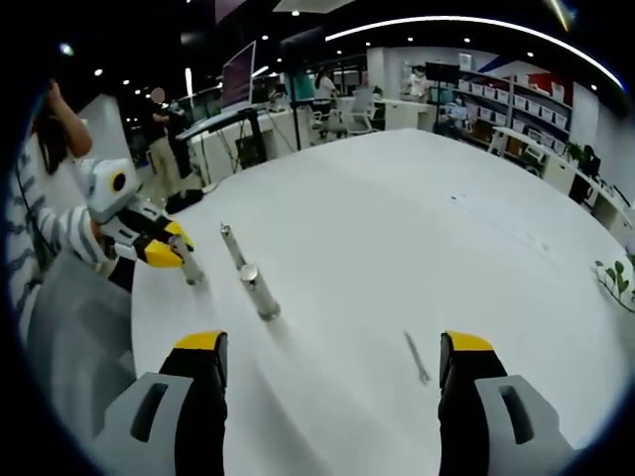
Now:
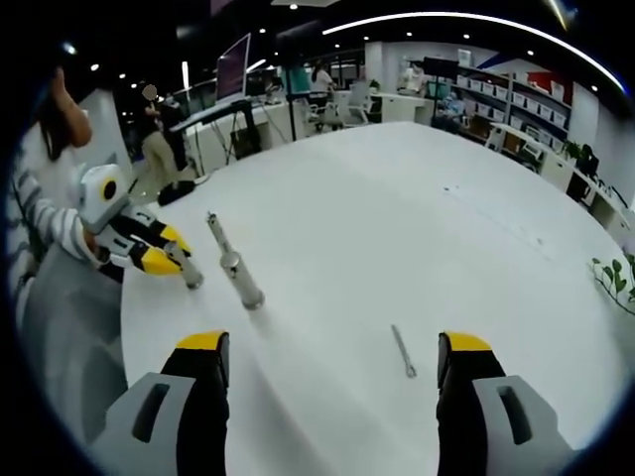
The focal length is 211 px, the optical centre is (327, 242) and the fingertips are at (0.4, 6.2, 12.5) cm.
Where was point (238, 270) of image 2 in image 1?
[256, 283]
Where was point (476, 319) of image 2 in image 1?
[480, 322]
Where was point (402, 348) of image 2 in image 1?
[415, 354]
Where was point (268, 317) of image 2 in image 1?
[284, 328]
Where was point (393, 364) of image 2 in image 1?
[402, 371]
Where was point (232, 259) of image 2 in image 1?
[251, 272]
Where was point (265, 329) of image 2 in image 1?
[281, 340]
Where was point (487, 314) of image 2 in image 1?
[490, 317]
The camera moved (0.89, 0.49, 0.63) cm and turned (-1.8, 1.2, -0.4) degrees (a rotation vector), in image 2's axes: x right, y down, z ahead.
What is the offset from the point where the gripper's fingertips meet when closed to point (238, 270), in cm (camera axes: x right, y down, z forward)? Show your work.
Match in image 1: (256, 283)
Lens distortion: too large to triangulate
Estimated depth ≈ 16.1 cm
Right of the camera ≈ -7.3 cm
Down from the camera ≈ 2.2 cm
From the fingertips = (right, down, depth) - fingertips = (-7.3, 2.2, 16.1) - (0.4, 6.2, 12.5) = (-7.7, -4.0, 3.6) cm
If I closed now, would that point be between the fingertips? no
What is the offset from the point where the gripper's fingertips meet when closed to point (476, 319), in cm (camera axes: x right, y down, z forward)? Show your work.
Match in image 1: (480, 322)
Lens distortion: too large to triangulate
Estimated depth ≈ 16.6 cm
Right of the camera ≈ 15.3 cm
Down from the camera ≈ 7.9 cm
From the fingertips = (right, down, depth) - fingertips = (15.3, 7.9, 16.6) - (0.4, 6.2, 12.5) = (14.9, 1.7, 4.1) cm
If I closed now, would that point be between the fingertips? no
